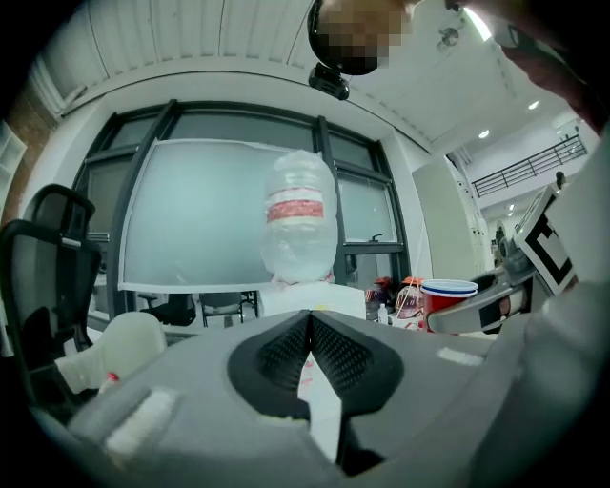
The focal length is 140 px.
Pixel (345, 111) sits 129 cm from the camera.
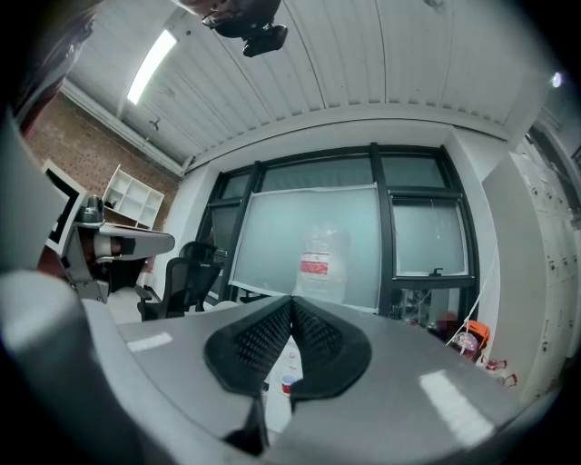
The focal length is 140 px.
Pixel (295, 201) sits 159 cm from the camera.
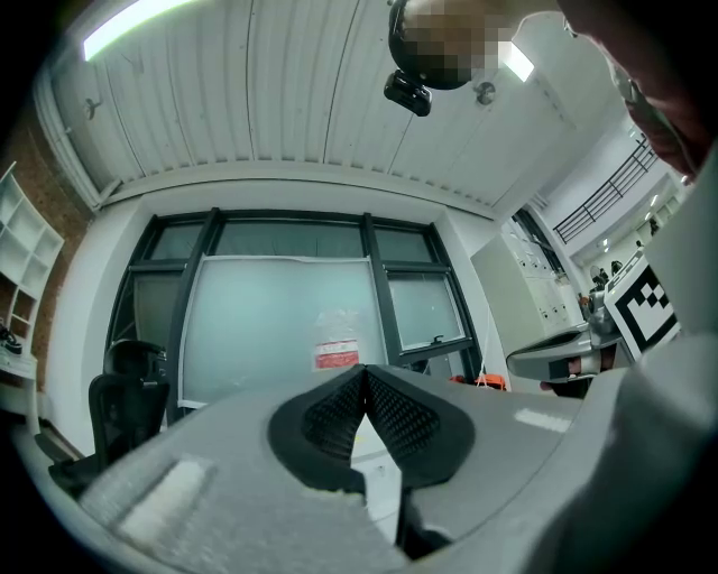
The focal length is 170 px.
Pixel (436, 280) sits 176 cm from the camera.
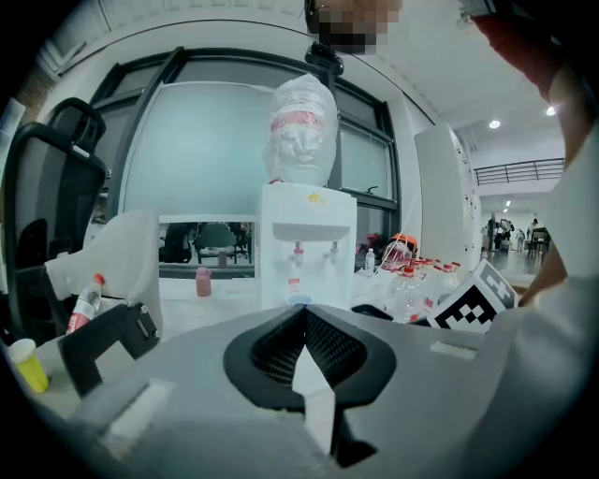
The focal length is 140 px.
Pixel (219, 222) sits 88 cm from the camera.
